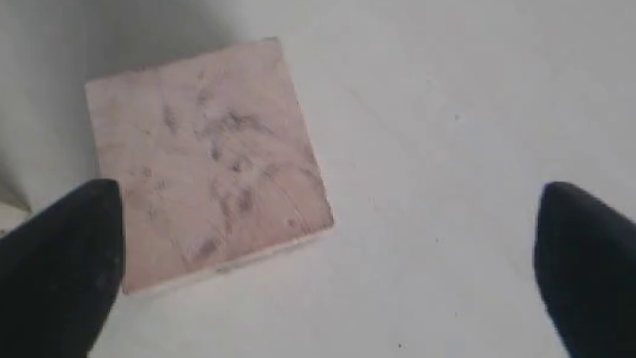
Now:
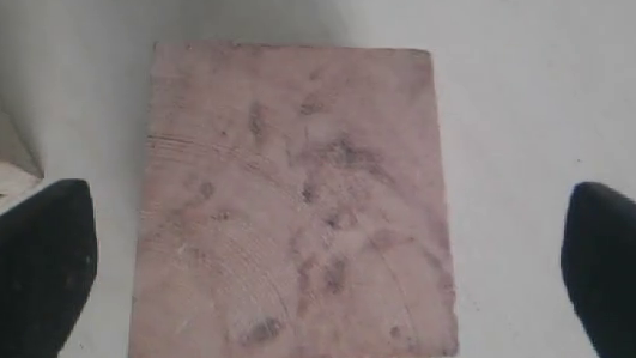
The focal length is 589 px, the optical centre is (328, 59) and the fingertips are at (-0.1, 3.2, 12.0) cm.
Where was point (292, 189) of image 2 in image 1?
[203, 155]
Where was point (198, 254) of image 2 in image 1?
[151, 214]
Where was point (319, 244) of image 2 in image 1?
[230, 184]
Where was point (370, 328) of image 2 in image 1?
[275, 225]
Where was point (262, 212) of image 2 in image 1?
[187, 175]
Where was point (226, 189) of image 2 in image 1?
[159, 168]
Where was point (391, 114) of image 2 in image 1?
[259, 87]
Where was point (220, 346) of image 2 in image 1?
[181, 265]
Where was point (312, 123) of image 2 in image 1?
[207, 108]
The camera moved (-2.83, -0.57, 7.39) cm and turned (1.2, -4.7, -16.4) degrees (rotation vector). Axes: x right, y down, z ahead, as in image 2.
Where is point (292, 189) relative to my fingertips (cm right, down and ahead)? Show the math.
In image 1: (203, 155)
Lens distortion: small
Without the rotation = (203, 155) rotated by (-1.2, 4.7, 16.4) degrees = (228, 134)
Parallax in x = 228 − 292 = -64 px
Pixels from centre = 228 − 328 = -100 px
Depth = (focal length × move right − pixels from centre × move ahead) / parallax = (589 × (-2.83) − (-100) × 7.39) / (-64) = (-1666.87 − (-739)) / (-64) = -927.87 / (-64) = 14.5 cm
Right of the camera = (x − centre x) × depth / focal length = (292 − 328) × 14.5 / 589 = -0.9 cm
Down from the camera = (y − centre y) × depth / focal length = (189 − 59) × 14.5 / 589 = 3.2 cm
From the fingertips = (right, down, depth) − fingertips = (-0.9, 3.2, 14.5) − (-0.1, 3.2, 12.0) = (-0.8, 0.0, 2.5) cm
Is that point where the fingertips would close? no
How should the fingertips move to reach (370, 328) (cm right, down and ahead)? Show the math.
In image 1: (275, 225)
Lens distortion: small
Without the rotation = (275, 225) rotated by (-1.2, 4.7, 16.4) degrees = (276, 222)
Parallax in y = 222 − 328 = -106 px
Pixels from centre = 222 − 59 = 163 px
Depth = (focal length × move down − pixels from centre × move ahead) / parallax = (589 × (-0.57) − 163 × 7.39) / (-106) = (-335.73 − 1204.57) / (-106) = -1540.3 / (-106) = 14.5 cm
Right of the camera = (x − centre x) × depth / focal length = (370 − 328) × 14.5 / 589 = 1.0 cm
Down from the camera = (y − centre y) × depth / focal length = (328 − 59) × 14.5 / 589 = 6.6 cm
From the fingertips = (right, down, depth) − fingertips = (1.0, 6.6, 14.5) − (-0.1, 3.2, 12.0) = (1.1, 3.4, 2.5) cm
Is that point where the fingertips would close? no
